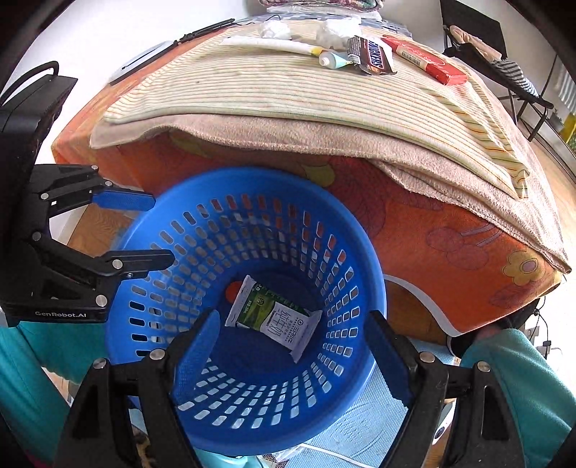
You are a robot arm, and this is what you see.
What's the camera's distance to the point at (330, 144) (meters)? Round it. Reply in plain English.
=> The camera is separated from the point at (330, 144) by 0.14 m.
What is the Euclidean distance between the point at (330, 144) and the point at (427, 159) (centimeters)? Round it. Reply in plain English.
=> The distance of the point at (330, 144) from the point at (427, 159) is about 7 cm.
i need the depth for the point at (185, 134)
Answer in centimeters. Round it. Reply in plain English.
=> The distance between the lens and the point at (185, 134) is 16 cm.
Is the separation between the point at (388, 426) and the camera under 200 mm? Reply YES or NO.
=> NO
